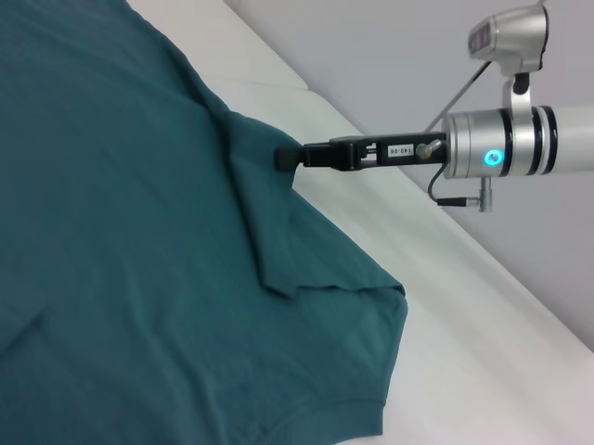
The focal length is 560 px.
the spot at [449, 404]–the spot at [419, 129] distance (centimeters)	48
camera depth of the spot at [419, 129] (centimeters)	83
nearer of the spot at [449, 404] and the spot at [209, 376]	spot at [209, 376]
